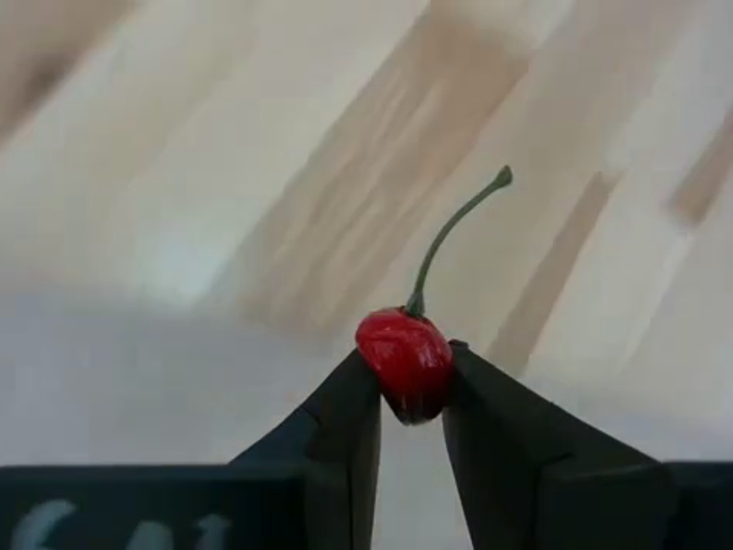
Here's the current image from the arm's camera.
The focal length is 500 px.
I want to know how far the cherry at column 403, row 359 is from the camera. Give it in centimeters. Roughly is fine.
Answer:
9 centimeters.
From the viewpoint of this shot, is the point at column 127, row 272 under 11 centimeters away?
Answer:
No.
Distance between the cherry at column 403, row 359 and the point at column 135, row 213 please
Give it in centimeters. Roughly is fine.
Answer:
12 centimeters.
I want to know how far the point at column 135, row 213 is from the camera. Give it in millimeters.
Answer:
171 millimeters.
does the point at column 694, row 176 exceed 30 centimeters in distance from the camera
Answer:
No.
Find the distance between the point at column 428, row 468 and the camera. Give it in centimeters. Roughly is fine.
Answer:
15 centimeters.
